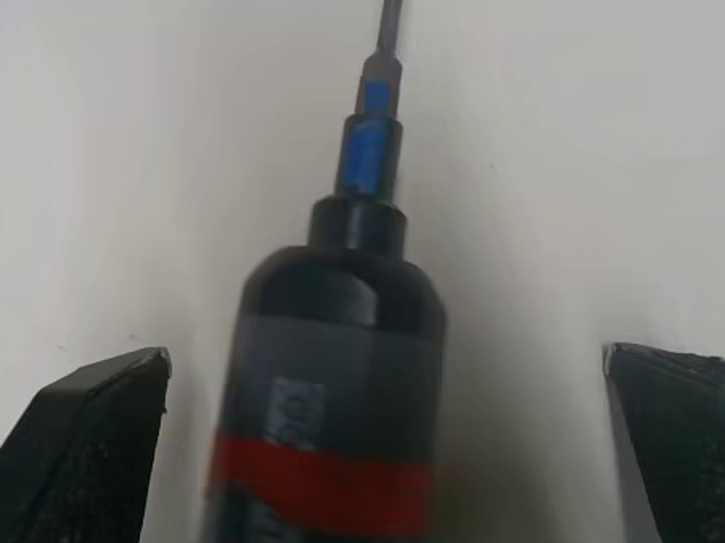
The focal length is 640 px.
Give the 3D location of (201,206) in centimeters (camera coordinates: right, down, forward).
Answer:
(-3.4, -1.4, 13.3)

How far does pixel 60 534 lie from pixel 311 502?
0.029 meters

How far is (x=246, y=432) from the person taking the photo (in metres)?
0.082

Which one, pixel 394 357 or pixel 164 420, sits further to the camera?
pixel 164 420

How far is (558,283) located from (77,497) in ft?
0.272

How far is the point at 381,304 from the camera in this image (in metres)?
0.091

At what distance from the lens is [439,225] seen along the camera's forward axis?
0.388 ft

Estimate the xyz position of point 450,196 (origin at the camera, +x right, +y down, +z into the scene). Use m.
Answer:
(0.016, -0.014, 0.119)

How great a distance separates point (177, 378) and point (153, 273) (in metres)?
0.024

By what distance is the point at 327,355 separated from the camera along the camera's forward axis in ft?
0.284

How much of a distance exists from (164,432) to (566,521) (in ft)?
0.234

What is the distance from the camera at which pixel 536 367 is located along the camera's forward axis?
11.0cm

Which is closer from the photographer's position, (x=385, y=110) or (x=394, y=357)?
(x=394, y=357)

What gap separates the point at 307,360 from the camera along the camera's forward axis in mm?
86

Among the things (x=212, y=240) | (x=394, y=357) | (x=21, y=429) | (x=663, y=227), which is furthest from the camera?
(x=212, y=240)

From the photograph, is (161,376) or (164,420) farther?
(164,420)

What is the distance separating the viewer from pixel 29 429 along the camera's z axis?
66 mm

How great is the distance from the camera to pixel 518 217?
116mm

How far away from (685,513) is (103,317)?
4.47 inches

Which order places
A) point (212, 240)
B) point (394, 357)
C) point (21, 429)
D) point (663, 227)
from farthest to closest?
point (212, 240) > point (663, 227) > point (394, 357) > point (21, 429)

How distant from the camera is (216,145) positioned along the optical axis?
0.135m

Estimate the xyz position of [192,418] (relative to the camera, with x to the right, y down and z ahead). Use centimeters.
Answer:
(-3.3, 2.9, 12.1)
